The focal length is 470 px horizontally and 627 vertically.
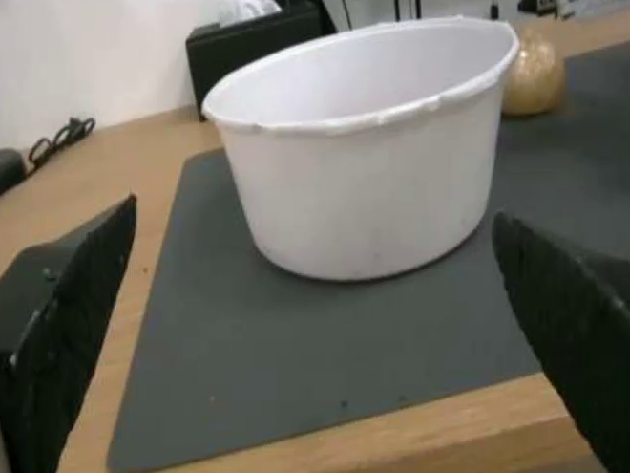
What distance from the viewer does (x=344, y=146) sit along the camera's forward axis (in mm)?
259

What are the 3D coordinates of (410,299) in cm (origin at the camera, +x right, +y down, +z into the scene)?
(5.8, 2.8, 29.0)

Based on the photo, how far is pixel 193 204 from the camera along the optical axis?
1.502 ft

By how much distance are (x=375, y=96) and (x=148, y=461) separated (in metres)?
0.318

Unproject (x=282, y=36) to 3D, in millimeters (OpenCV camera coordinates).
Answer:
(-49, -220, 675)

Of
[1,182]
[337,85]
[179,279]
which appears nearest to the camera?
[179,279]

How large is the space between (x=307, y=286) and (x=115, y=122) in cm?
61.9

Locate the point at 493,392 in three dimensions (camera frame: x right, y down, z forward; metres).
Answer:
(0.085, 0.056, 0.231)

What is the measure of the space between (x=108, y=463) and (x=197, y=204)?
25.2 centimetres

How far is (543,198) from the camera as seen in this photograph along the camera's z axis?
0.353 meters

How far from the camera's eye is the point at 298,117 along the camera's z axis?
1.430ft

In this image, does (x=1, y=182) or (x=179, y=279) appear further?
(x=1, y=182)

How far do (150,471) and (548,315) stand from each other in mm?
194

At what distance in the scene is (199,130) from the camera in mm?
669

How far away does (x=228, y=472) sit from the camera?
0.220m

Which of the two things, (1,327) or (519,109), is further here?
(519,109)

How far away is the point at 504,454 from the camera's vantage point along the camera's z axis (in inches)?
8.70

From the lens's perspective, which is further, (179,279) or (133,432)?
(179,279)

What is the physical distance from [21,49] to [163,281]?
60.2 cm

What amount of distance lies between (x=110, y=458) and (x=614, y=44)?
66.9cm

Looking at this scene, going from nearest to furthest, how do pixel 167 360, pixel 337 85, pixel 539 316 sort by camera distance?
pixel 539 316 < pixel 167 360 < pixel 337 85

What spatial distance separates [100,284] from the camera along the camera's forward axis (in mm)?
105

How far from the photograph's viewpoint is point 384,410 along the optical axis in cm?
23.2
